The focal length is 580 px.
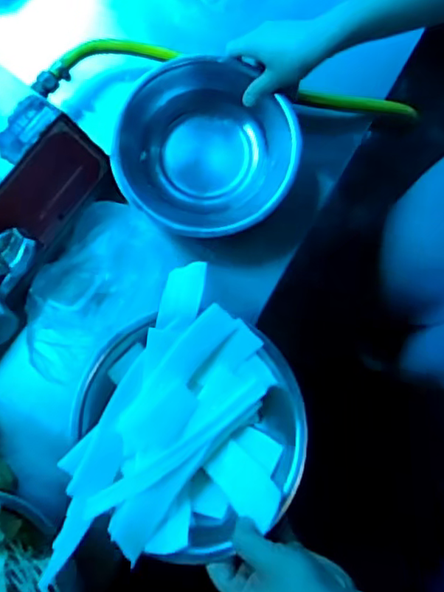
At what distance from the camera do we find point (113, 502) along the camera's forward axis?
495mm

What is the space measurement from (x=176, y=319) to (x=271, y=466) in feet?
0.462

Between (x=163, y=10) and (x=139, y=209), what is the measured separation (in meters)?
0.266

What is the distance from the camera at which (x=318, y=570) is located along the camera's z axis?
1.532 ft

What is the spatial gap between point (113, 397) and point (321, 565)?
0.653 feet

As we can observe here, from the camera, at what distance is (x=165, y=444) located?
0.521 metres

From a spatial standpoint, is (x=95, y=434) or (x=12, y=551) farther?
(x=12, y=551)

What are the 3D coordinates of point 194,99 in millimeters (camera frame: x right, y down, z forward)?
(-30, -209, 585)

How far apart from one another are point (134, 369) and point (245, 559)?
0.163m

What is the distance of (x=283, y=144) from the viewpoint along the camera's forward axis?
583 mm

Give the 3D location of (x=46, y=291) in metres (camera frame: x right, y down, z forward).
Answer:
(-0.172, -0.009, 0.572)

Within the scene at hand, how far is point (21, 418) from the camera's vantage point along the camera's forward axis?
2.030 feet

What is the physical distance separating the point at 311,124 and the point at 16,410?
436 millimetres

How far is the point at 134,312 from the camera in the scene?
52.7 centimetres

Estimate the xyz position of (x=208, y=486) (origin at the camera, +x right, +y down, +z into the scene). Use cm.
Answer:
(-1.4, 15.2, 53.9)

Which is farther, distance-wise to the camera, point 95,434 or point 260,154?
point 260,154

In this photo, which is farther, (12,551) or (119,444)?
(12,551)

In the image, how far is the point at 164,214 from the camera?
0.571 m

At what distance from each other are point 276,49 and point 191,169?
0.162 m

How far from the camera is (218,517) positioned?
1.721ft

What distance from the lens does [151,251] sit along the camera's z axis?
1.823 feet
